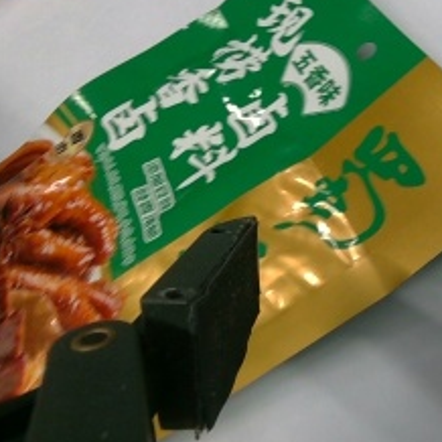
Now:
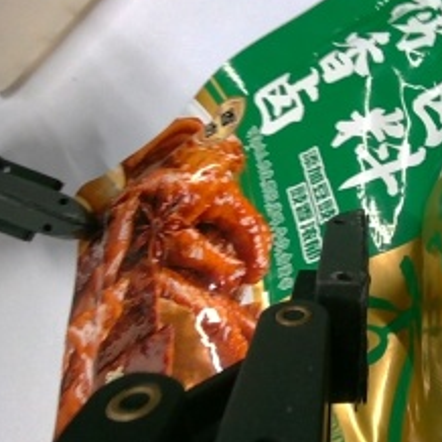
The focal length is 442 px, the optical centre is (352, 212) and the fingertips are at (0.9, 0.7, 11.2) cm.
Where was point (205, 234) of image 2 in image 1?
[58, 231]
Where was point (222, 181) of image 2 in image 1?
[73, 189]
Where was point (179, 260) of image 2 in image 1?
[30, 257]
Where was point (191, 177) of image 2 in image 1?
[43, 189]
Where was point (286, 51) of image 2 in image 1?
[128, 83]
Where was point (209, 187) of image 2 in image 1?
[61, 195]
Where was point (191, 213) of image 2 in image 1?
[43, 218]
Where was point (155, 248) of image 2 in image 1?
[5, 250]
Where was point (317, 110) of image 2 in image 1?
[156, 129]
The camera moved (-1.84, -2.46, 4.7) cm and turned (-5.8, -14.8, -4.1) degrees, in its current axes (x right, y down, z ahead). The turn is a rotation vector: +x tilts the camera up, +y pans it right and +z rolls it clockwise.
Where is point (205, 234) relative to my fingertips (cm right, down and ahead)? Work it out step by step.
Match in image 1: (58, 231)
Lens distortion: small
Corrected for the turn = (58, 231) rotated by (5.8, 14.8, 4.1) degrees = (202, 172)
Shift in y = 172 - 234 = -62 px
Pixels from centre = 172 - 212 = -40 px
Depth = (focal length × move down - pixels from centre × move ahead) / shift = (442 × (-2.46) - (-40) × 4.7) / (-62) = (-1087.32 - (-188)) / (-62) = -899.32 / (-62) = 14.5 cm
Right of the camera = (x - centre x) × depth / focal length = (205 - 352) × 14.5 / 442 = -4.8 cm
Down from the camera = (y - centre y) × depth / focal length = (234 - 212) × 14.5 / 442 = 0.7 cm
From the fingertips = (right, down, depth) - fingertips = (-4.8, 0.7, 14.5) - (0.9, 0.7, 11.2) = (-5.7, 0.0, 3.3) cm
Between the fingers? no
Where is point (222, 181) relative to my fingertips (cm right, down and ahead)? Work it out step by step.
Match in image 1: (73, 189)
Lens distortion: small
Corrected for the turn = (73, 189) rotated by (5.8, 14.8, 4.1) degrees = (214, 135)
Shift in y = 135 - 181 = -46 px
Pixels from centre = 135 - 212 = -77 px
Depth = (focal length × move down - pixels from centre × move ahead) / shift = (442 × (-2.46) - (-77) × 4.7) / (-46) = (-1087.32 - (-361.9)) / (-46) = -725.42 / (-46) = 15.8 cm
Right of the camera = (x - centre x) × depth / focal length = (222 - 352) × 15.8 / 442 = -4.6 cm
Down from the camera = (y - centre y) × depth / focal length = (181 - 212) × 15.8 / 442 = -1.1 cm
From the fingertips = (right, down, depth) - fingertips = (-4.6, -1.1, 15.8) - (0.9, 0.7, 11.2) = (-5.5, -1.8, 4.6) cm
Between the fingers? no
